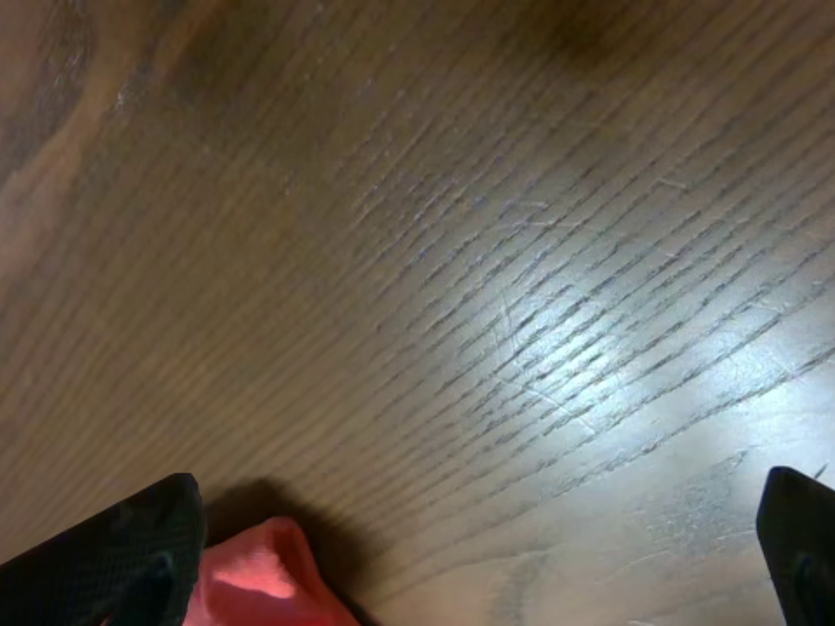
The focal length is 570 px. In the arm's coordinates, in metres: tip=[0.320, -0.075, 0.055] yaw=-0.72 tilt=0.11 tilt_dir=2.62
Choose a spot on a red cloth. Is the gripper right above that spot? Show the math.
Red cloth: pixel (260, 585)
Going straight down, the gripper lands at: (504, 332)
Gap right in the picture ~ -0.085 m
Gap up in the picture ~ -0.105 m
Picture right, in the arm's axes = (cos(yaw), sin(yaw)) = (cos(-0.72), sin(-0.72)) = (0.752, -0.659)
Picture up, in the arm's axes = (-sin(yaw), cos(yaw)) = (0.659, 0.752)
Move = gap right * picture right + gap up * picture up = -0.085 * (0.752, -0.659) + (-0.105) * (0.659, 0.752) = (-0.133, -0.023) m
Goal = tip + move = (0.320, -0.075) + (-0.133, -0.023) = (0.187, -0.098) m
Distance to move = sqrt((-0.133)**2 + (-0.023)**2) = 0.135 m
Lined up (within 0.02 m)? 0.135 >= 0.02, so no
